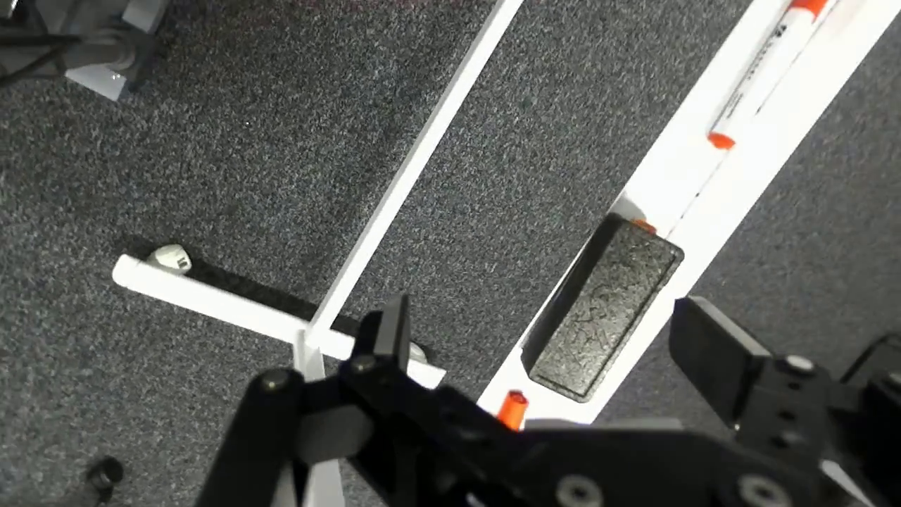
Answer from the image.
The dark eraser has a width of 2.2 in.
The orange-ended white cylindrical marker at (792,30) has a depth from the camera of 12.4 in.
The actual distance between the dark eraser at (627,261) and the orange-ended white cylindrical marker at (792,30) is close to 7.3 in.
